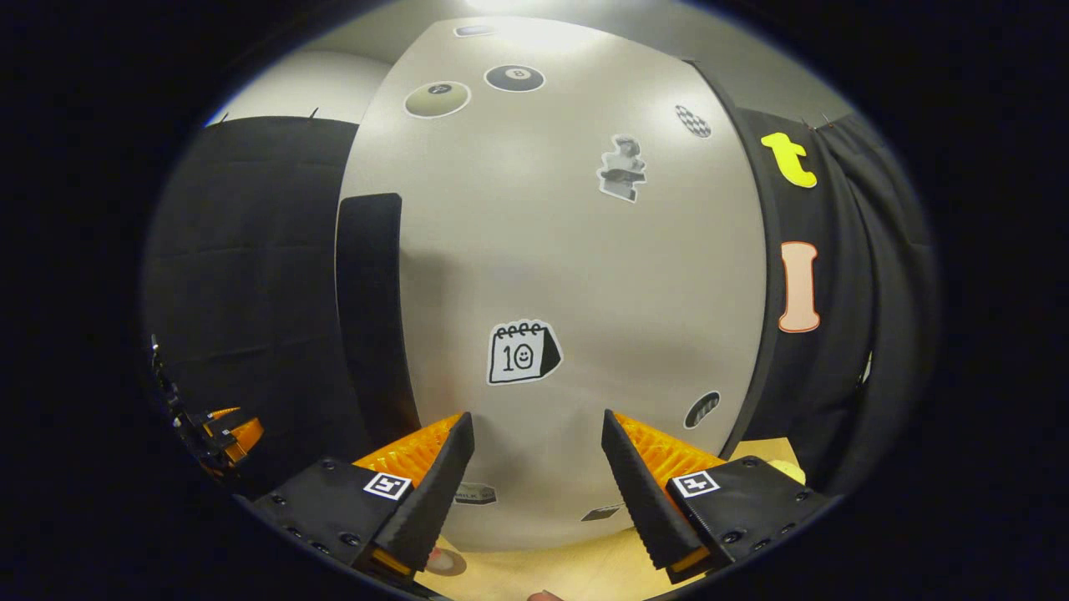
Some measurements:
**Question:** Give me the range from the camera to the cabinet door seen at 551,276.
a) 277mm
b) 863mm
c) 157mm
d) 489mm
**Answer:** c)

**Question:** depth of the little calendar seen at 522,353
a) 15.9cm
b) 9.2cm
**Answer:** a)

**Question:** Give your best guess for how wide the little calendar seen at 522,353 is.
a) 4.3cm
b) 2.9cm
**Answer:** a)

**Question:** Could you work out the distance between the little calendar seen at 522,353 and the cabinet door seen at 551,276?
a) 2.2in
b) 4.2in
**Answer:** a)

